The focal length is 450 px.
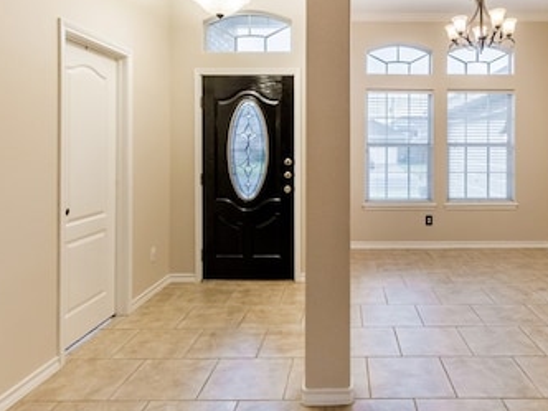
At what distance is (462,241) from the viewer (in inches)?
232

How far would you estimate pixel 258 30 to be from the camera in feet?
15.0

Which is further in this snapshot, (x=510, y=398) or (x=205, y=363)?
(x=205, y=363)

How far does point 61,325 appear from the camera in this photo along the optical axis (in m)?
3.09

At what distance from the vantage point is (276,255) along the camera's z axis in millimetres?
4714

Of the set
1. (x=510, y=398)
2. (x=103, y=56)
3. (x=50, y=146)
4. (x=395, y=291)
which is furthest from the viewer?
(x=395, y=291)

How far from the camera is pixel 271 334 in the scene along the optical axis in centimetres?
343

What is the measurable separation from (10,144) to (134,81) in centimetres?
153

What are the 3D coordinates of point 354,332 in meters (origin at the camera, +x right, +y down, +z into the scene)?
(0.60, 0.91, 3.38)

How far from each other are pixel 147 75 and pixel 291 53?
4.54ft

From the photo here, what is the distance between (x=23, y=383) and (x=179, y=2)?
3488mm

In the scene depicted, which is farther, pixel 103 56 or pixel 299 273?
pixel 299 273

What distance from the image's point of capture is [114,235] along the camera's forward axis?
3.89 meters

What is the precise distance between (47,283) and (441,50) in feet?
16.9

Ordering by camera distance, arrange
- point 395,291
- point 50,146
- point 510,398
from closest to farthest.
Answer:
point 510,398 → point 50,146 → point 395,291

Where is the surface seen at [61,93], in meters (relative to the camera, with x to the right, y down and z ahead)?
(-1.30, -0.71, 2.90)

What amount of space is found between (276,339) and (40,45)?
241 centimetres

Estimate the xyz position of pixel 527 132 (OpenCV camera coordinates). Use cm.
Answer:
(340, -97, 566)

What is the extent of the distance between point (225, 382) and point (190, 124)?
8.78ft

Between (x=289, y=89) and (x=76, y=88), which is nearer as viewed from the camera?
(x=76, y=88)

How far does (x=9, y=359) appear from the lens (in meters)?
2.67

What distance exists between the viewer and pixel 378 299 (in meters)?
4.08

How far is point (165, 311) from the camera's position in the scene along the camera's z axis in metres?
4.02
